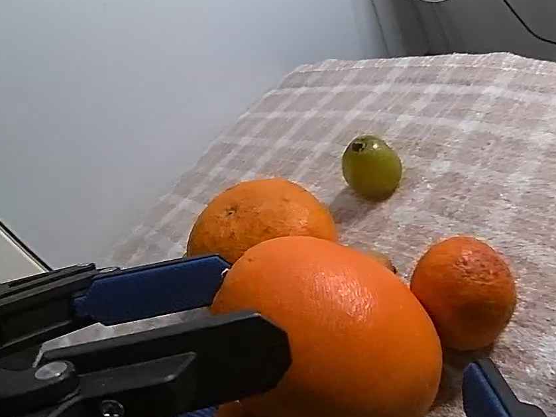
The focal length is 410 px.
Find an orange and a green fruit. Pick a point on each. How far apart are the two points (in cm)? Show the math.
Orange: pixel (359, 383), depth ~ 10.0 cm
Green fruit: pixel (370, 162), depth ~ 21.3 cm
Gap across the image ~ 8.3 cm
Depth gap = 21.3 - 10.0 = 11.3 cm
Total distance = sqrt(gap across the image**2 + depth gap**2) = sqrt(8.3**2 + 11.3**2) = 14.0 cm
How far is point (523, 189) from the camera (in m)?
0.183
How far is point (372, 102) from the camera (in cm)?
29.8
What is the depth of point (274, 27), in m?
0.420
